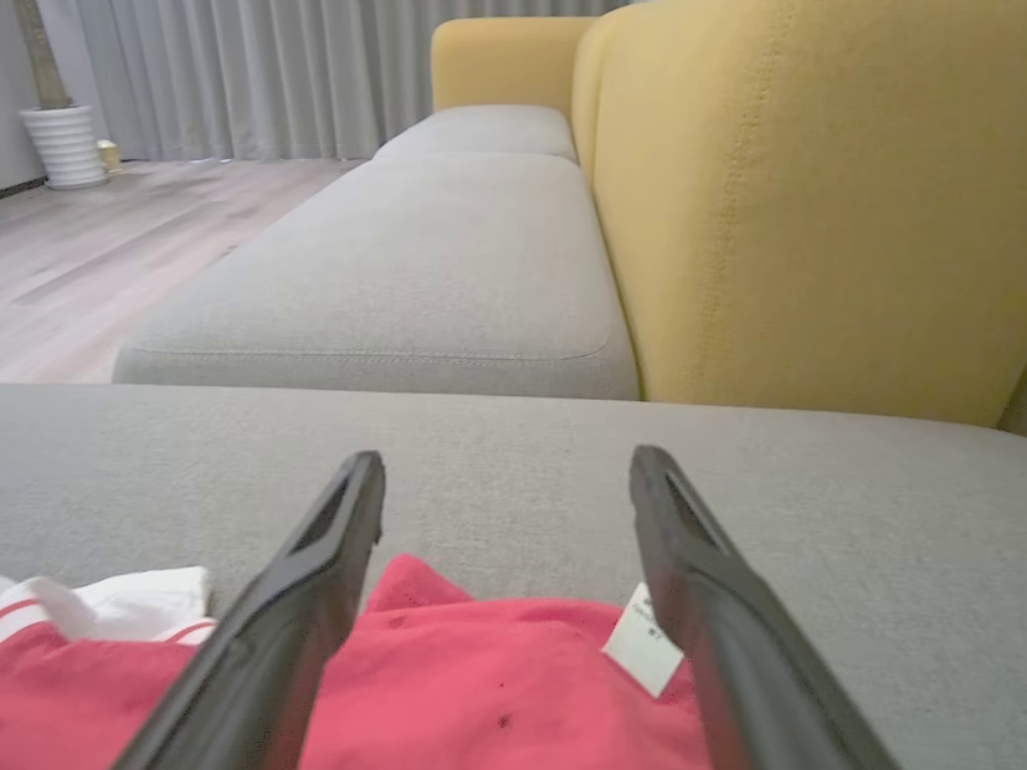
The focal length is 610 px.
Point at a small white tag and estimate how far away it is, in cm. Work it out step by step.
Pixel: (638, 647)
Endpoints: (621, 615), (677, 665)
Apparent size = sqrt((677 - 621)^2 + (665 - 615)^2) = 75 px
True size: about 2.5 cm
Distance from the camera = focal length * true size / apparent size = 610 * 2.5 / 75 = 20.3 cm
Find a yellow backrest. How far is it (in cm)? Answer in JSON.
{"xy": [864, 95], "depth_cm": 41.3}
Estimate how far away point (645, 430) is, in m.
0.412
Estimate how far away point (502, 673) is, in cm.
18.3
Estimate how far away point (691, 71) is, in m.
0.543
